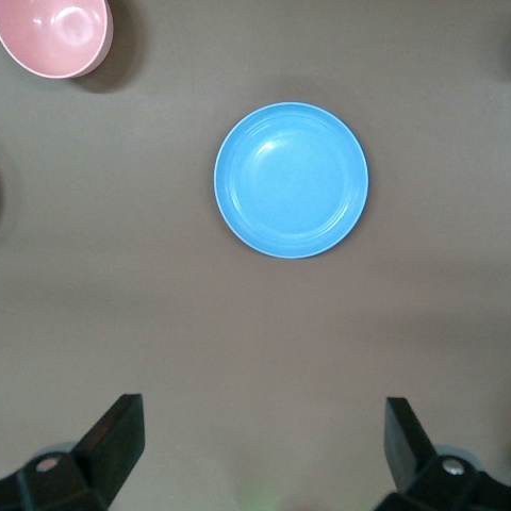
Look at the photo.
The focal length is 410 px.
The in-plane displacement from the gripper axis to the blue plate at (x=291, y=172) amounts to 0.9 centimeters right and 12.6 centimeters up.
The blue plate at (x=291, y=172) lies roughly 41.8 centimeters from the fingertips.
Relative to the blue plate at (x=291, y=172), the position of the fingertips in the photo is lower.
